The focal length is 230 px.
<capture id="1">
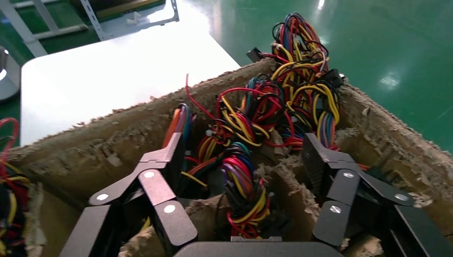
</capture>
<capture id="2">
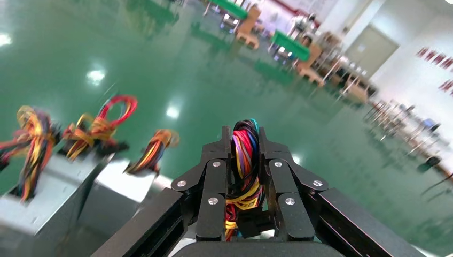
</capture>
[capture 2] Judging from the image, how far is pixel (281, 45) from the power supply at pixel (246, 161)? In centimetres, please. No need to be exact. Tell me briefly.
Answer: Just about 340 cm.
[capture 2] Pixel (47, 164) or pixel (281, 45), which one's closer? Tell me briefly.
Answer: It's pixel (47, 164).
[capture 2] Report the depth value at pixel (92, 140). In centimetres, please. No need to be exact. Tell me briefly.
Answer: Looks like 34 cm.
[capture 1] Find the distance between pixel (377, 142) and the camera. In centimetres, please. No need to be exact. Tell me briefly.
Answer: I'd estimate 21 cm.
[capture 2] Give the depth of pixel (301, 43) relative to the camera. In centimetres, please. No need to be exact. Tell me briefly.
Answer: 327 cm.
